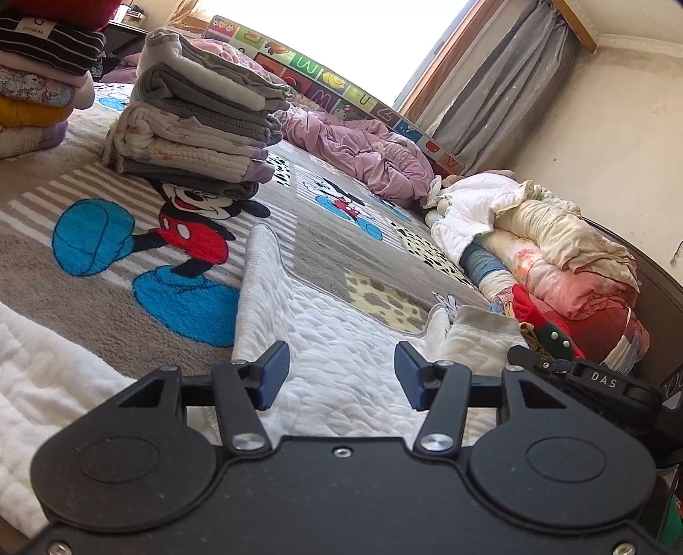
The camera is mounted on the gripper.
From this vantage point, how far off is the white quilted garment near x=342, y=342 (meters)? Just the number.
0.280
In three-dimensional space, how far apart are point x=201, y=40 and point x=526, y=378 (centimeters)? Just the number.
172.1
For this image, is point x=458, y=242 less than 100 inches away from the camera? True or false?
True.
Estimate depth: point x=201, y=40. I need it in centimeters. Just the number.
111.2
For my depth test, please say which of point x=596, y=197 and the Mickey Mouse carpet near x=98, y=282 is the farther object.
point x=596, y=197
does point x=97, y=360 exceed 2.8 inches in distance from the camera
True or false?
True.
